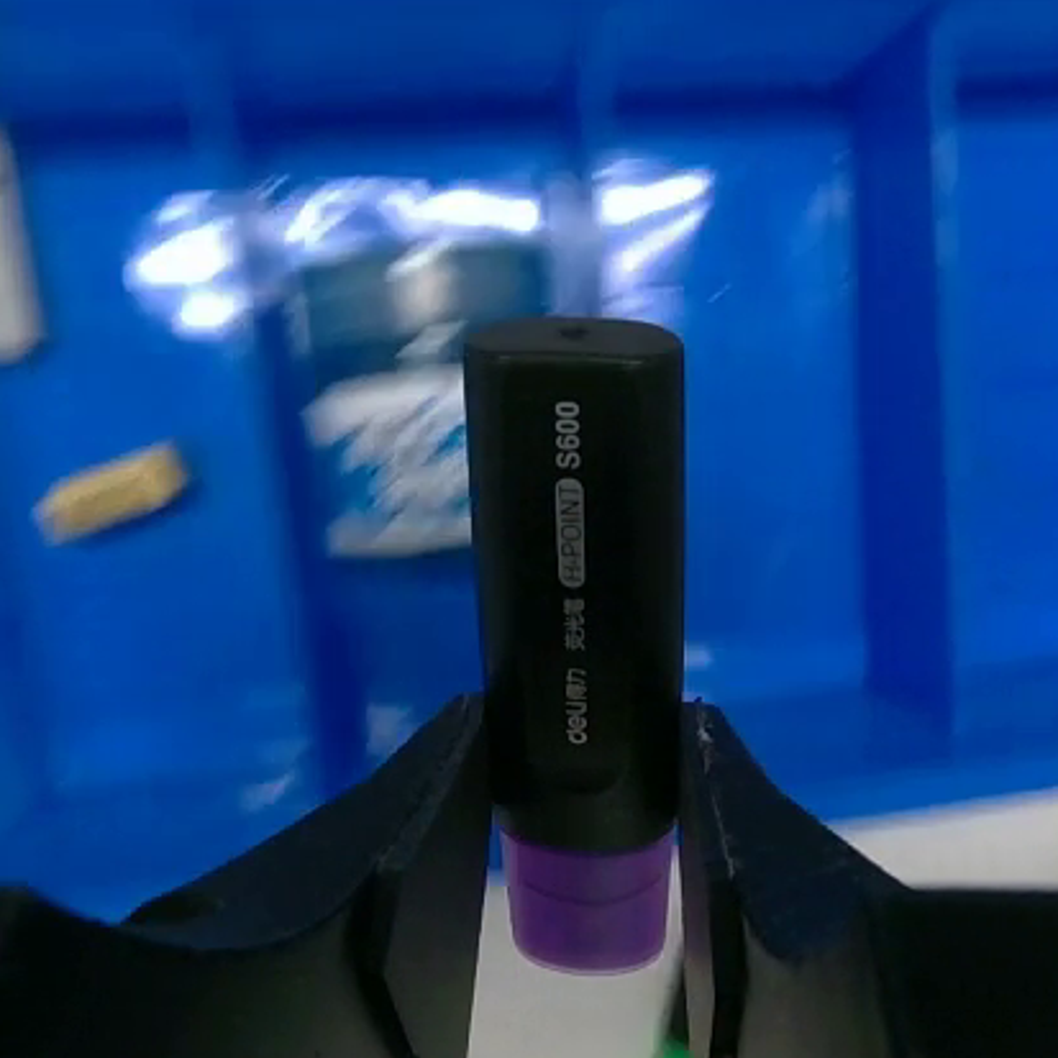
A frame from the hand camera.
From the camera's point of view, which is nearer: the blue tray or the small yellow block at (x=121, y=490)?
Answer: small yellow block
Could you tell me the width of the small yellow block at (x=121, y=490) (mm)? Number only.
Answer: 15
